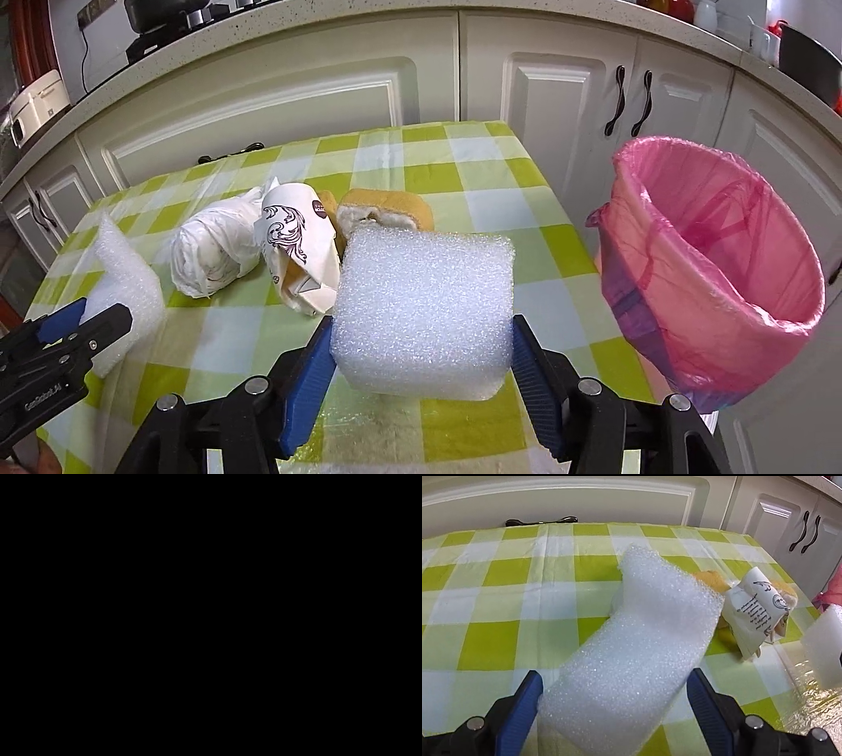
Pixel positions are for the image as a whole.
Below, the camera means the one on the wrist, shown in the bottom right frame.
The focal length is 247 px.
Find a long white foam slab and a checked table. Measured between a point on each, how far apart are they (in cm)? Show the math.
Long white foam slab: pixel (636, 653), depth ≈ 11.7 cm
Checked table: pixel (457, 636), depth ≈ 20.5 cm
Gap in the image plane ≈ 16.5 cm
Depth gap = 20.5 - 11.7 = 8.8 cm
Straight-line distance = √(gap in the image plane² + depth gap²) = √(16.5² + 8.8²) = 18.7 cm
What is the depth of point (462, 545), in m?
0.323
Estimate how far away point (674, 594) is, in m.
0.121
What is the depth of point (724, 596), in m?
0.200
